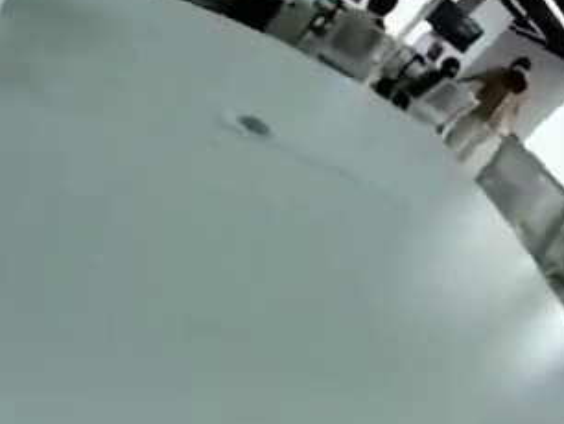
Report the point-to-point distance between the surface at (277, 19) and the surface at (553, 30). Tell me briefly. Around 413.8 cm, point to point.
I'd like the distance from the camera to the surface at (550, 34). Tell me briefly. The surface at (550, 34) sits about 429.0 cm away.
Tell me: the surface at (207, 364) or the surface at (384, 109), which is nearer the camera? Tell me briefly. I'd say the surface at (207, 364).
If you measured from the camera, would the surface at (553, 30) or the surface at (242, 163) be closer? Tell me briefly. The surface at (242, 163) is closer.
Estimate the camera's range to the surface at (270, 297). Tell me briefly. Close to 26.3 cm.
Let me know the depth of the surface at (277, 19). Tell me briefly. About 268.7 cm from the camera.
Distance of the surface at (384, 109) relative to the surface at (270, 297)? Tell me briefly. I get 77.9 cm.
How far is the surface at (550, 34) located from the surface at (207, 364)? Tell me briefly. 620.1 cm or so.
